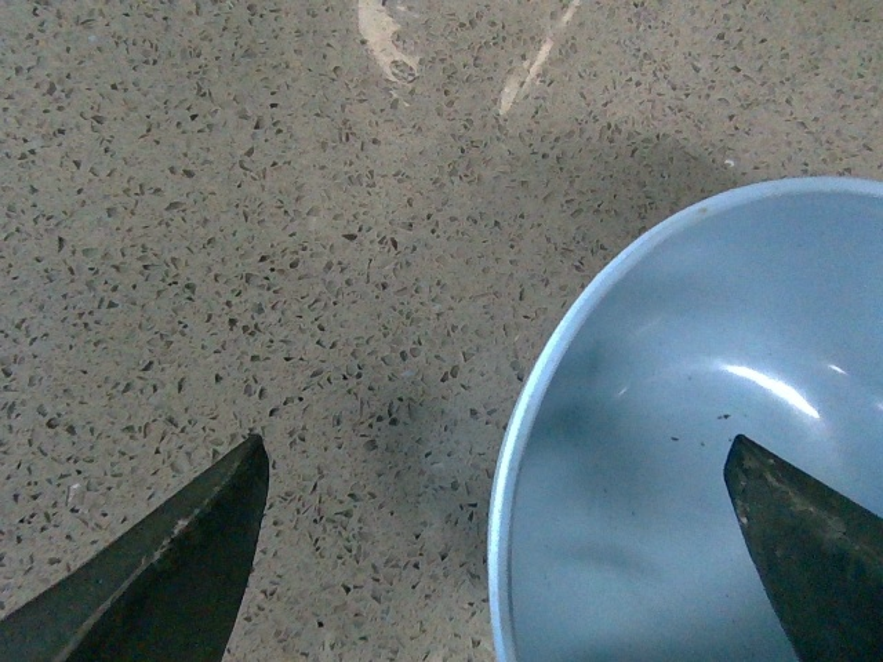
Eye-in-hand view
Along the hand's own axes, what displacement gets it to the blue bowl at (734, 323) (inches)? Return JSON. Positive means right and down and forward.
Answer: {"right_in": 2.6, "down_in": -0.1, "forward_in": 1.8}
